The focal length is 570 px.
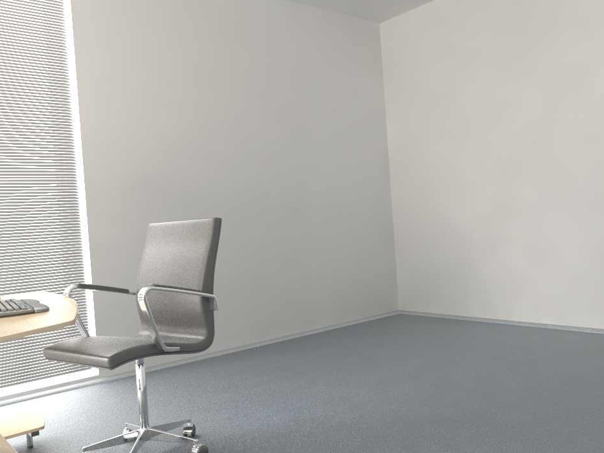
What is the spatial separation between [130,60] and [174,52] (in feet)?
1.23

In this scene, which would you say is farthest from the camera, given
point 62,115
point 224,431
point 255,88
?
point 255,88

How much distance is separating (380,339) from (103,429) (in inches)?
94.0

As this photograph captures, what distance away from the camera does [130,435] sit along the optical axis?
8.35 feet

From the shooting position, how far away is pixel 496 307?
5002mm

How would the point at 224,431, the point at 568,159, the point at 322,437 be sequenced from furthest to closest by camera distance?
the point at 568,159 > the point at 224,431 > the point at 322,437

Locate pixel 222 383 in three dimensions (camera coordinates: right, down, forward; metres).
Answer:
(-0.51, 1.01, 3.68)

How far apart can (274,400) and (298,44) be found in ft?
10.8

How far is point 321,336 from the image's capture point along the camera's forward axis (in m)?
4.97

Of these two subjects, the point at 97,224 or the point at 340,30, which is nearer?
the point at 97,224

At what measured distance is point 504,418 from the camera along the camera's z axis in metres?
2.68

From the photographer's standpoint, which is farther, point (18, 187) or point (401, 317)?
point (401, 317)

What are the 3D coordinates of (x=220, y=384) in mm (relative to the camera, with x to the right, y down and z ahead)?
(-518, 1011, 3649)

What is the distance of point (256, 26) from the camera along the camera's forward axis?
16.1 ft

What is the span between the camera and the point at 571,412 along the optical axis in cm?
269

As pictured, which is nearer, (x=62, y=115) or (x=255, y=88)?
(x=62, y=115)

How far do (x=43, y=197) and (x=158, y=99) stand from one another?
110 centimetres

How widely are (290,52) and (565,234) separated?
2.80 m

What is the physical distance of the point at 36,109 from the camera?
382 cm

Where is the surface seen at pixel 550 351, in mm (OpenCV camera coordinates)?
(1707, 853, 3876)

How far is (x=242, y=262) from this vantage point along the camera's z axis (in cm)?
470

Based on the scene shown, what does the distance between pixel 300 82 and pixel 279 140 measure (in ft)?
2.00

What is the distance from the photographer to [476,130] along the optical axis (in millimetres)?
5057
